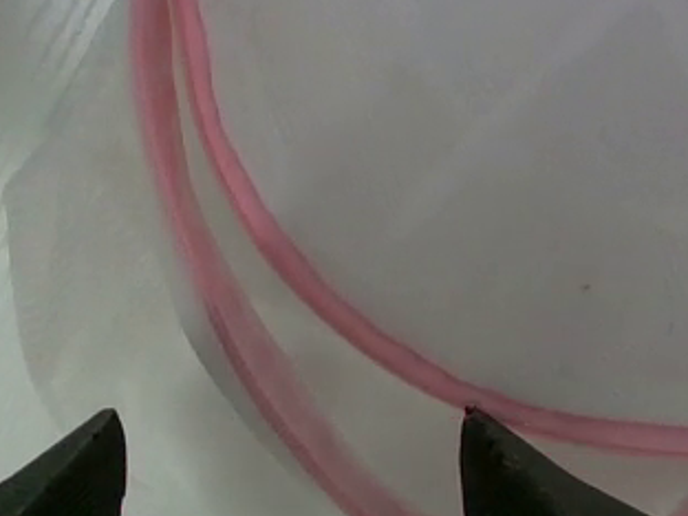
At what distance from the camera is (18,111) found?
0.704ft

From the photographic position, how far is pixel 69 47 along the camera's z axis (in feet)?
0.69

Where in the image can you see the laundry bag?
(570,179)

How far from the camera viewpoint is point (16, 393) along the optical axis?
23.2 centimetres

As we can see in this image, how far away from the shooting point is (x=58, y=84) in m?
0.21

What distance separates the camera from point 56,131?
216 millimetres

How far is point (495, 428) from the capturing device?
135 mm
